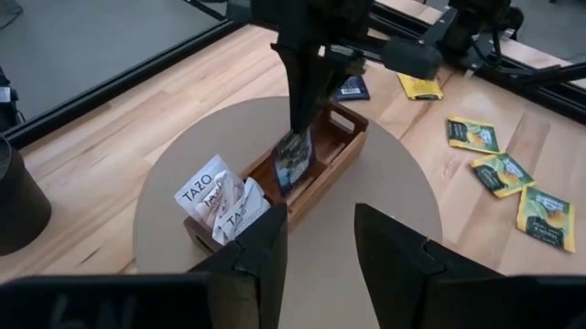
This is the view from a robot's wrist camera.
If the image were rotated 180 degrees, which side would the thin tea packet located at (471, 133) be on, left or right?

left

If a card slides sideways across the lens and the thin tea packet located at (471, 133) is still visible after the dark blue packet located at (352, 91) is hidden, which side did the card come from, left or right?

left

